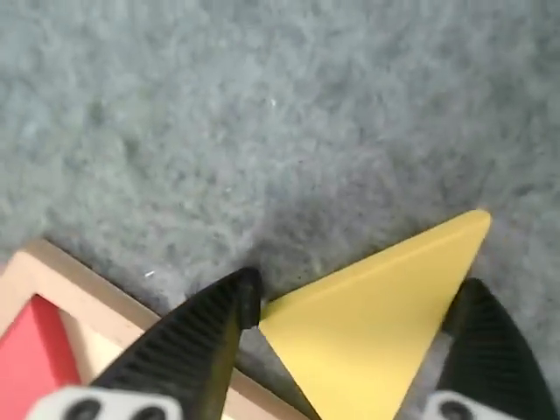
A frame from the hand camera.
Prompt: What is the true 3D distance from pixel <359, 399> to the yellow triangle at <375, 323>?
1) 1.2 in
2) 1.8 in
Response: 1

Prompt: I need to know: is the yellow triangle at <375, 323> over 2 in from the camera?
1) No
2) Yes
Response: 2

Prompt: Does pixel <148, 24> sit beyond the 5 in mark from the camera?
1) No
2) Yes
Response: 1

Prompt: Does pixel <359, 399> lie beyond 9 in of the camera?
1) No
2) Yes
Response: 1

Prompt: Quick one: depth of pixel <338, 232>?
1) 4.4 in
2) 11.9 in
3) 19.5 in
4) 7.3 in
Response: 1

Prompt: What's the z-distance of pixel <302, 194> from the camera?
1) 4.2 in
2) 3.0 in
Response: 1

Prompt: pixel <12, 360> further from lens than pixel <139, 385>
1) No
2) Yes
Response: 2

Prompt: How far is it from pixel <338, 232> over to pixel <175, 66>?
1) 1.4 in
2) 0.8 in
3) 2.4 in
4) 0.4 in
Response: 3

